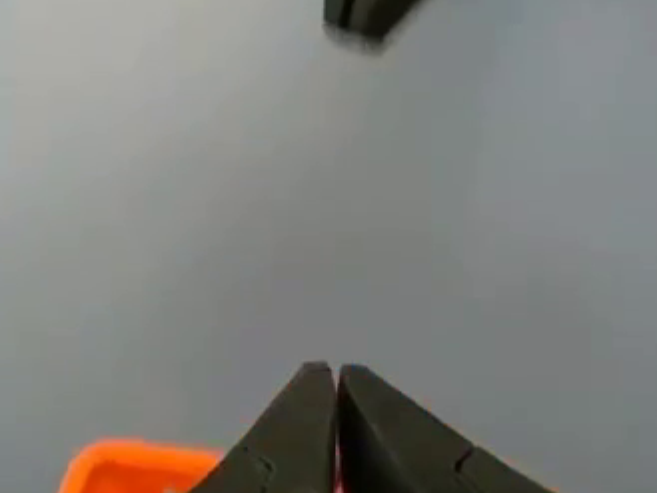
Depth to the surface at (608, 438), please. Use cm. 22.5 cm
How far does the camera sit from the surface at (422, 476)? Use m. 0.067 m
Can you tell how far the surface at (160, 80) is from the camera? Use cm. 37.8 cm
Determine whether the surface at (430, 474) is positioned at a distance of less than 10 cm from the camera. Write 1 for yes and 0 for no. 1
